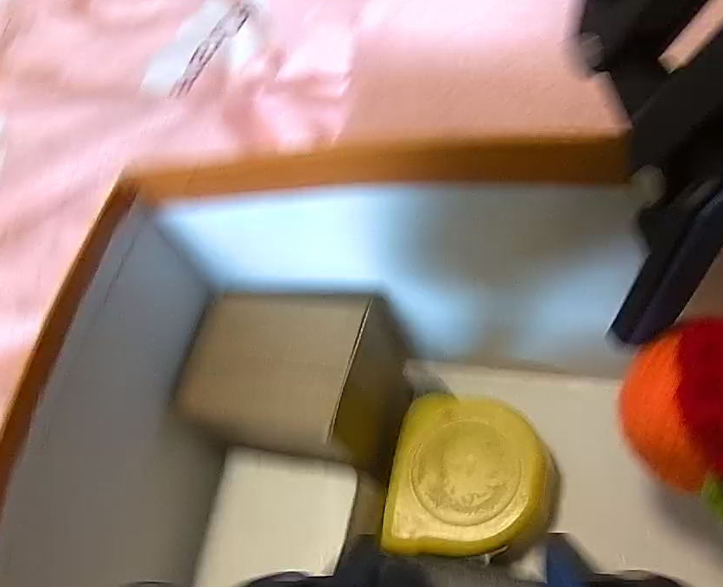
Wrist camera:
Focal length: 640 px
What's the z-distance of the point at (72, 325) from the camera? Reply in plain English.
In camera coordinates, the point at (72, 325) has a depth of 16.7 centimeters.
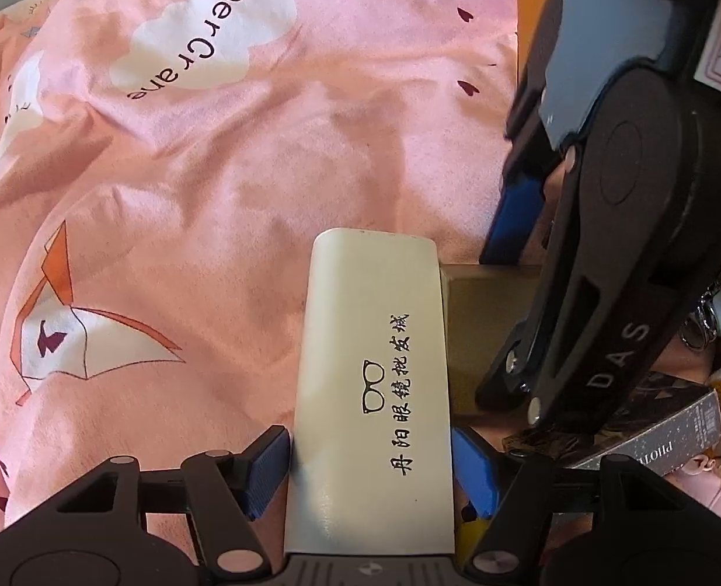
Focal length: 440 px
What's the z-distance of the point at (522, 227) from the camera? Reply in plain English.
In camera coordinates, the point at (522, 227) has a depth of 17.5 centimeters.
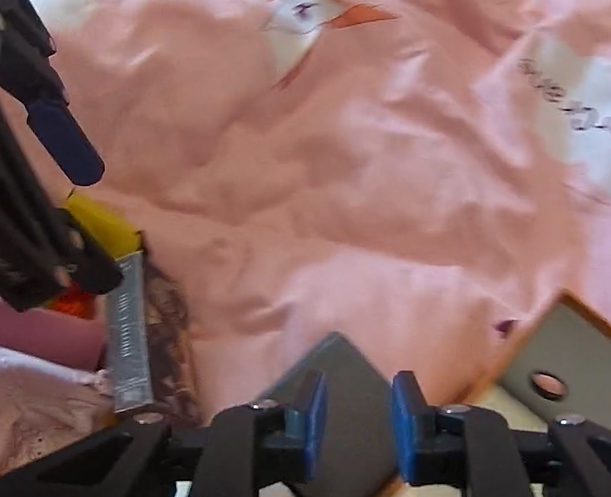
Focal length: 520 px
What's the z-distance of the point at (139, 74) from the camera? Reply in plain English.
In camera coordinates, the point at (139, 74) has a depth of 31.6 centimeters.
